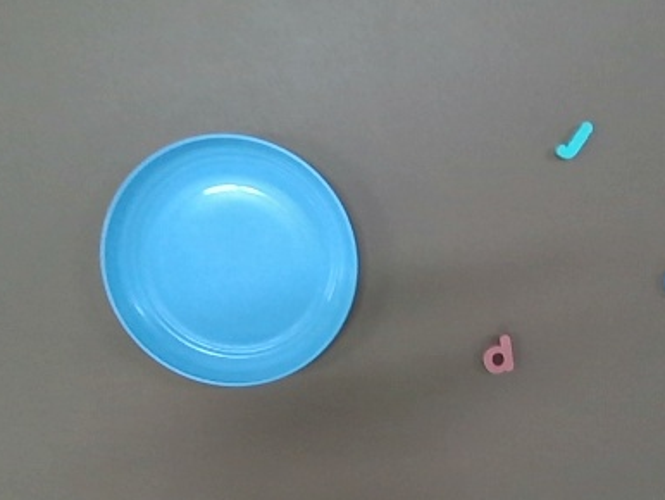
With columns numbered from the left edge, is the column shift that would bring the salmon-red letter to the centre positive or negative?
1: positive 2: negative
=> 2
Suppose the blue plate at pixel (228,261) gets bumped leftward in the photo. Does that move it toward the centre?
1: no 2: yes
=> 1
